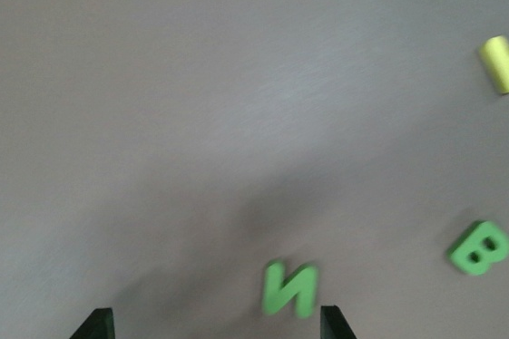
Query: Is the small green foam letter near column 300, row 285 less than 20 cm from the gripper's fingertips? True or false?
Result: true
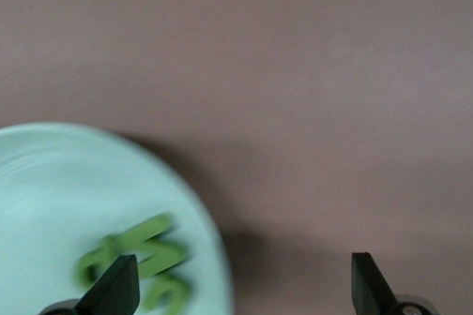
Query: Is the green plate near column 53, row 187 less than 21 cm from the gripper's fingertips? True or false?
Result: true
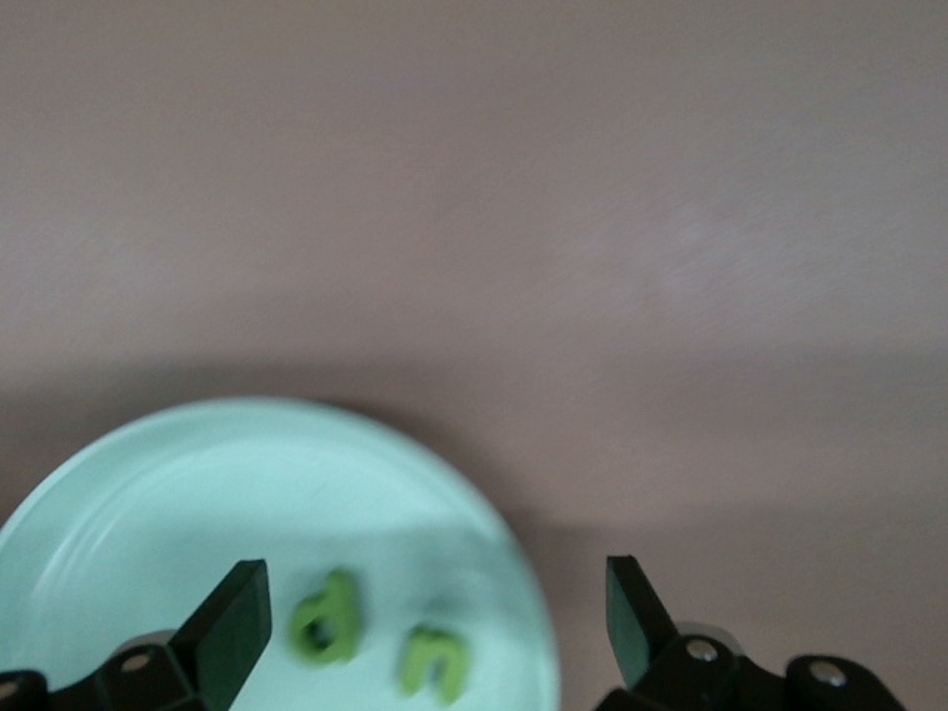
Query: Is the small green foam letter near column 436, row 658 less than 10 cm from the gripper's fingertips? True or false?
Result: true
